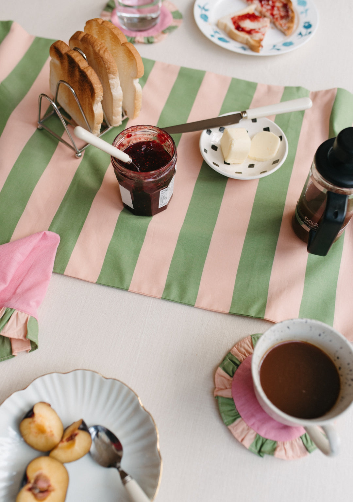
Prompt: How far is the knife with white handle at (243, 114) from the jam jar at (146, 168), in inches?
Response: 5.7 inches

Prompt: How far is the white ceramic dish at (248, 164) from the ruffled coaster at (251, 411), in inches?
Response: 11.2 inches

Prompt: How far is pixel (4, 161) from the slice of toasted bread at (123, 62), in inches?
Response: 7.4 inches

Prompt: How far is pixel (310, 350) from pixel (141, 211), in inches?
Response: 9.5 inches

